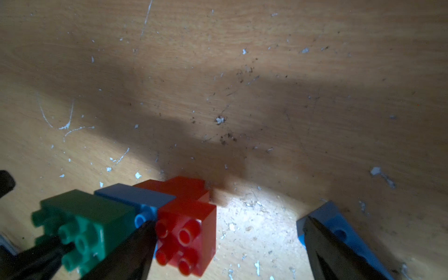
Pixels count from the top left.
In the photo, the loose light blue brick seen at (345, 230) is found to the right of the gripper.
